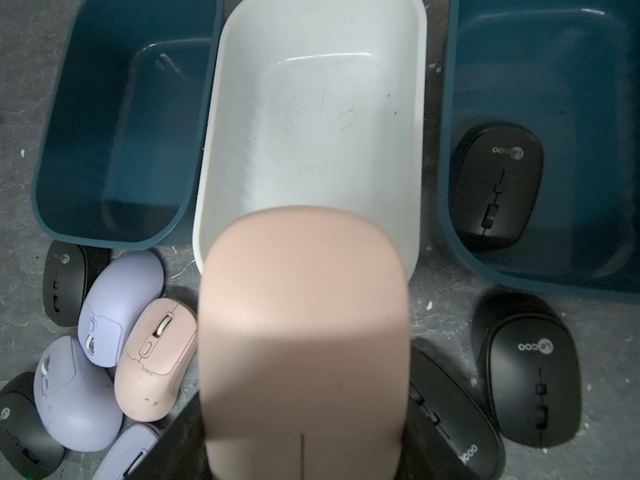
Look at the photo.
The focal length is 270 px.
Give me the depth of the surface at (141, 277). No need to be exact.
25 cm

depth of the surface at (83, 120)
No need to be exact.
26 cm

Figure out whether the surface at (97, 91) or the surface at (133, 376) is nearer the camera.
the surface at (133, 376)

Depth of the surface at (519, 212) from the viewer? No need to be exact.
20 cm

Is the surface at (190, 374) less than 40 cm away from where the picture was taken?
yes

